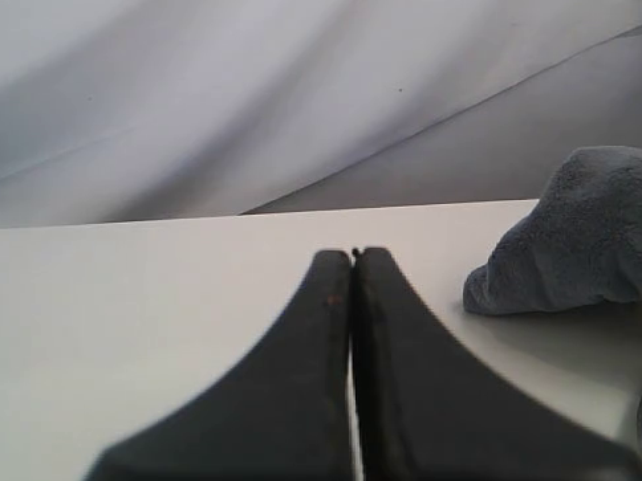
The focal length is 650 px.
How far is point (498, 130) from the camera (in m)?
0.778
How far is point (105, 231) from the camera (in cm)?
56.0
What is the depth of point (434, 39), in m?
0.709
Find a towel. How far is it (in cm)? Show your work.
Location: (634, 237)
Edge pixels: (618, 303), (629, 147)
Size in pixels = sqrt((629 - 618)^2 + (303 - 147)^2) = 156 px
Real size ≈ 8.4 cm
Depth = focal length * real size / size in pixels = 650 * 8.4 / 156 = 35.0 cm
